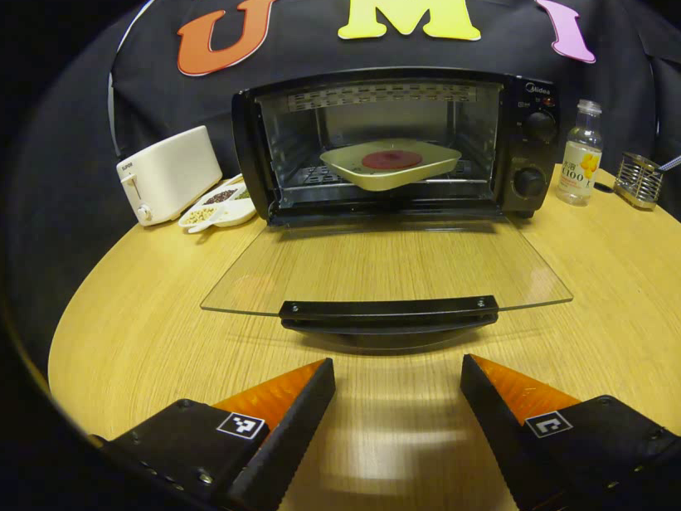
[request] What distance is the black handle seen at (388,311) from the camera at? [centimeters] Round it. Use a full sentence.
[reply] The camera sees the black handle seen at (388,311) at a depth of 15 cm.
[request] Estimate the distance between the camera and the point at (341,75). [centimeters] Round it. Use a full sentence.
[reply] The point at (341,75) sits 18 cm from the camera.
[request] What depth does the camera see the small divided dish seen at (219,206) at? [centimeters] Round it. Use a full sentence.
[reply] Along the camera's viewing axis, the small divided dish seen at (219,206) is 38 cm out.
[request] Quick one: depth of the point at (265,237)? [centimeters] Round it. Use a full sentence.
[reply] The z-distance from the camera to the point at (265,237) is 31 cm.
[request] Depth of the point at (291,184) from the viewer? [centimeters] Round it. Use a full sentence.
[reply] The distance between the lens and the point at (291,184) is 30 cm.
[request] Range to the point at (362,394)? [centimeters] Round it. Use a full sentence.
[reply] From the viewpoint of this photo, the point at (362,394) is 14 cm away.
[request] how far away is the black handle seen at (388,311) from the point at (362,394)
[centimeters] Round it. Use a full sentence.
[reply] The Euclidean distance from the point at (362,394) to the black handle seen at (388,311) measures 6 cm.
